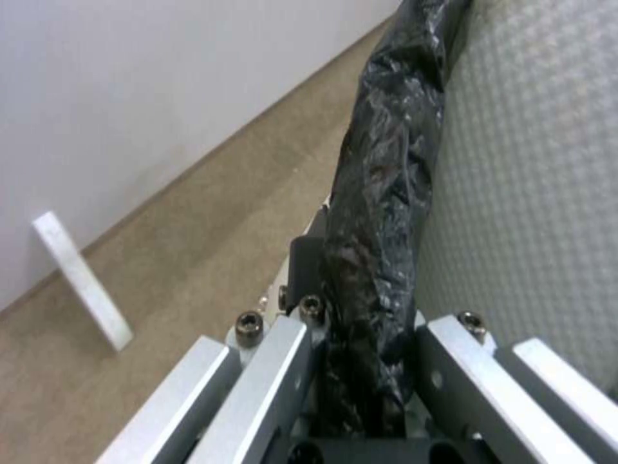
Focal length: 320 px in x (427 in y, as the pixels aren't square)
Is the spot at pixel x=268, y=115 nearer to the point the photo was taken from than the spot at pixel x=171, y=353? no
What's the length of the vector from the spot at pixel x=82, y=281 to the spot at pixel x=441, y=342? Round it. 19 inches
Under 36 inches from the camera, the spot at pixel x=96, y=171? yes
